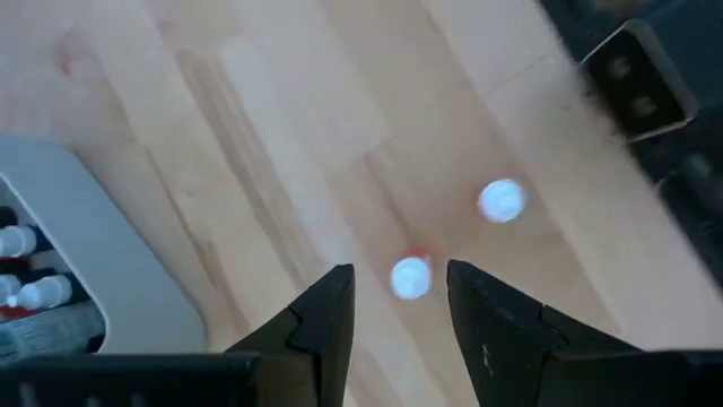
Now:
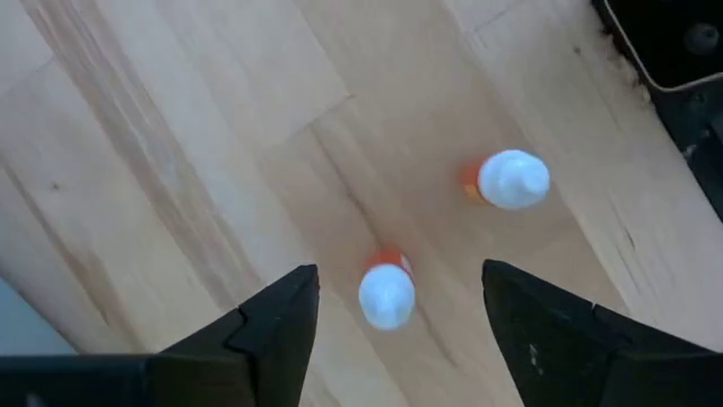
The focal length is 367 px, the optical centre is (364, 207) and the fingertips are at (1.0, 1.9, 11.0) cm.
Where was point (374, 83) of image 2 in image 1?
[411, 127]
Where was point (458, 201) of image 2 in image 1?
[470, 215]
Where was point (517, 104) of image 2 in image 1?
[520, 147]
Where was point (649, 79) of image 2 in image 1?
[623, 130]
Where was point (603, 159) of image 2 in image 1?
[586, 190]
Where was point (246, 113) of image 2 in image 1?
[320, 146]
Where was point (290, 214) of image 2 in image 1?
[348, 219]
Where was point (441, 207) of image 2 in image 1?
[457, 219]
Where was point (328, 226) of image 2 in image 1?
[374, 229]
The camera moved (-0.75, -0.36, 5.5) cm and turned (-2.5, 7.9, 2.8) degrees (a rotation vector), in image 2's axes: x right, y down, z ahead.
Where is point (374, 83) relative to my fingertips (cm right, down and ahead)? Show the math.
Same point in image 1: (411, 127)
Lens distortion: small
Without the rotation = (411, 127) rotated by (2.5, -7.9, -2.8) degrees = (356, 110)
Shift in y = 110 - 83 = 27 px
Pixels from centre = 110 - 207 = -97 px
Depth = (focal length × move down - pixels from centre × move ahead) / shift = (367 × (-0.36) - (-97) × 5.5) / 27 = (-132.12 - (-533.5)) / 27 = 401.38 / 27 = 14.9 cm
Right of the camera = (x - centre x) × depth / focal length = (374 - 364) × 14.9 / 367 = 0.4 cm
Down from the camera = (y - centre y) × depth / focal length = (83 - 207) × 14.9 / 367 = -5.0 cm
Offset = (right, down, depth) - fingertips = (0.4, -5.0, 14.9) - (1.0, 1.9, 11.0) = (-0.6, -6.9, 3.9) cm
Would the fingertips close on that exact spot? no
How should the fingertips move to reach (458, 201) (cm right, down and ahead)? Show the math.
Same point in image 1: (470, 215)
Lens distortion: small
Without the rotation = (470, 215) rotated by (2.5, -7.9, -2.8) degrees = (417, 195)
Shift in x = 417 - 458 = -41 px
Pixels from centre = 417 - 364 = 53 px
Depth = (focal length × move right - pixels from centre × move ahead) / shift = (367 × (-0.75) - 53 × 5.5) / (-41) = (-275.25 - 291.5) / (-41) = -566.75 / (-41) = 13.8 cm
Right of the camera = (x - centre x) × depth / focal length = (458 - 364) × 13.8 / 367 = 3.5 cm
Down from the camera = (y - centre y) × depth / focal length = (201 - 207) × 13.8 / 367 = -0.2 cm
Offset = (right, down, depth) - fingertips = (3.5, -0.2, 13.8) - (1.0, 1.9, 11.0) = (2.5, -2.1, 2.8) cm
Would the fingertips close on that exact spot? no
